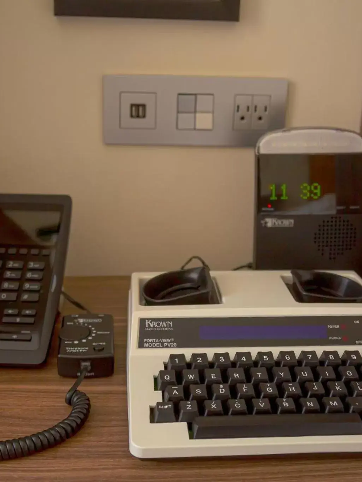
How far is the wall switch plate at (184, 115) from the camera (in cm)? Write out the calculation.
Edge pixels: (102, 108), (286, 112)
Real span ≈ 30.7 cm
Span in pixels = √((286 − 102)² + (112 − 108)²) = 184 px
Focal length ≈ 560 px
Distance = focal length × real span ÷ span in pixels = 560 × 30.7 ÷ 184 = 93.4 cm
